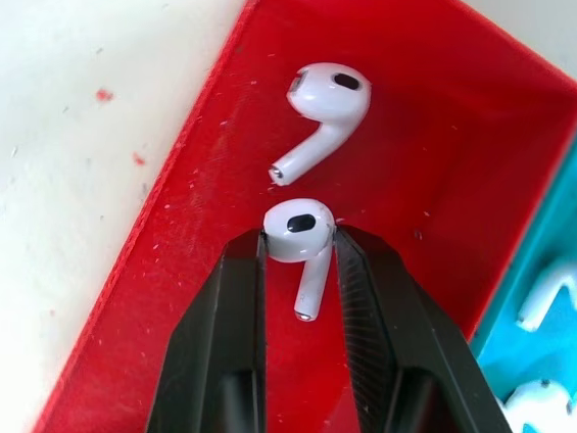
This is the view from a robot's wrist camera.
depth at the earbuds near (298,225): 9.4 cm
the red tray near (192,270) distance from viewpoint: 11.3 cm
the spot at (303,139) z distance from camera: 11.0 cm
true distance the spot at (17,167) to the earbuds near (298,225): 7.6 cm
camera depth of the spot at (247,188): 11.2 cm
